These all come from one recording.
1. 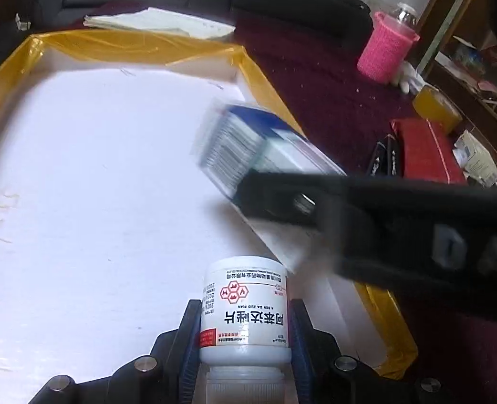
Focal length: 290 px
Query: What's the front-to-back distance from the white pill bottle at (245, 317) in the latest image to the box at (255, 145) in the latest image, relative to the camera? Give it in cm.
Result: 2.4
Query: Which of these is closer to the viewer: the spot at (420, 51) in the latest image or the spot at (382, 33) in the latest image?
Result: spot at (382, 33) in the latest image
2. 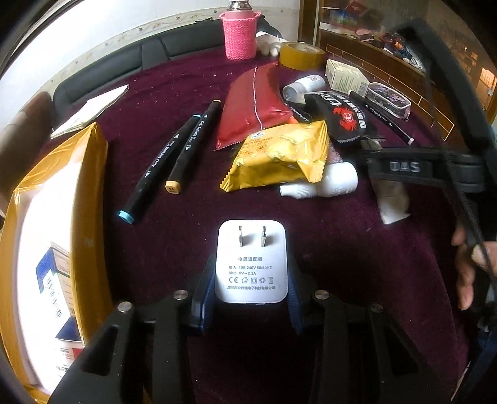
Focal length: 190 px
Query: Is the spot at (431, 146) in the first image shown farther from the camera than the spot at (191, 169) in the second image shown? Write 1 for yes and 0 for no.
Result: 1
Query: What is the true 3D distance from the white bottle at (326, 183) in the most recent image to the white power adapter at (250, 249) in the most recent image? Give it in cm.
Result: 7.8
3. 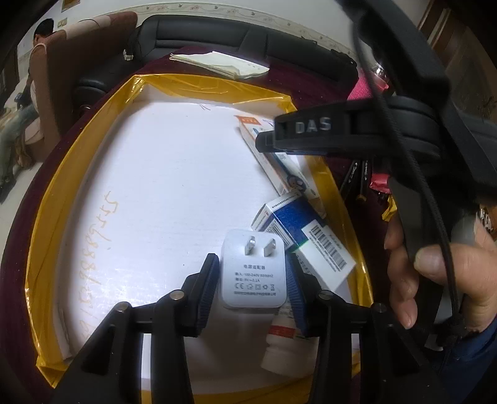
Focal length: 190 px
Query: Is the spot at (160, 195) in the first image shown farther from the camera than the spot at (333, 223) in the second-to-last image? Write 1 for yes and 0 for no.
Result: 1
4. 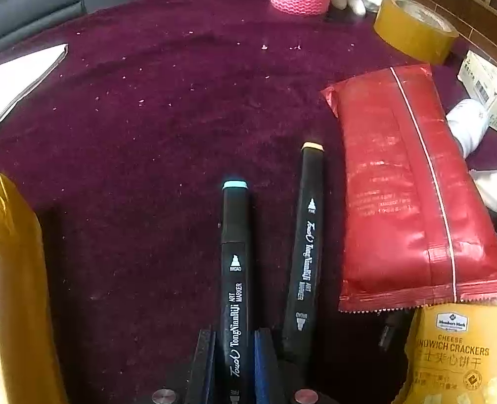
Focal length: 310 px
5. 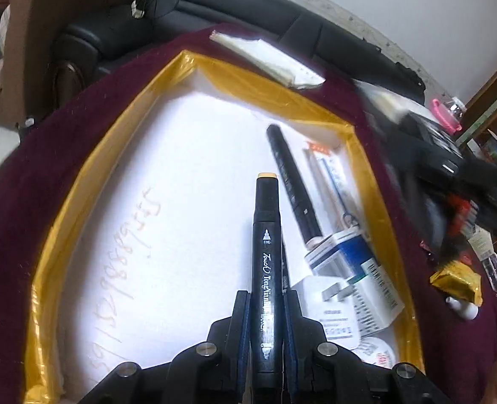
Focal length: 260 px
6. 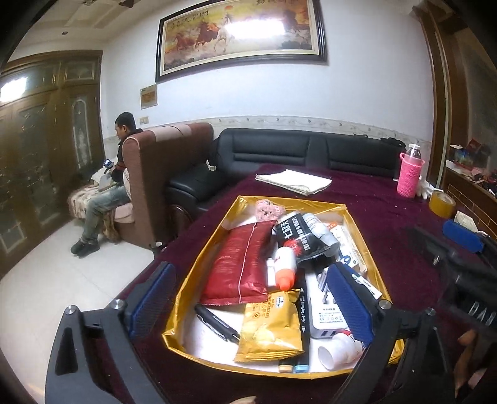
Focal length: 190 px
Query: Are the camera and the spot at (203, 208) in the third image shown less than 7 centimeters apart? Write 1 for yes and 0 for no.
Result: 0
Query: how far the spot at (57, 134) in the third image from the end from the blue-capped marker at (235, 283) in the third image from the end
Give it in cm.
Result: 17.7
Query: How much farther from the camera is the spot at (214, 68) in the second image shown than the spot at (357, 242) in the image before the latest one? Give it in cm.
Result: 15.6
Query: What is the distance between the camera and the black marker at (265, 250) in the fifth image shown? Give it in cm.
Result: 12.6
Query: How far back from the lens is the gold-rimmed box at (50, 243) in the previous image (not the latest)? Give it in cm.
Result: 8.1
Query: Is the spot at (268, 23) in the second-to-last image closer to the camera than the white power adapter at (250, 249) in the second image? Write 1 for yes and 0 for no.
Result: 0
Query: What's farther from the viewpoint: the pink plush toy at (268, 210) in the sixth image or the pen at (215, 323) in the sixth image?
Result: pink plush toy
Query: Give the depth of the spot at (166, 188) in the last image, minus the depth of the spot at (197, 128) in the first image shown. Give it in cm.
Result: 104.0
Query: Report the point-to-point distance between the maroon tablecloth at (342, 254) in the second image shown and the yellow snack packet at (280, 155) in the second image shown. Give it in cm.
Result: 8.2
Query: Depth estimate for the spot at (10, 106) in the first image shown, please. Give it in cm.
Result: 17.1
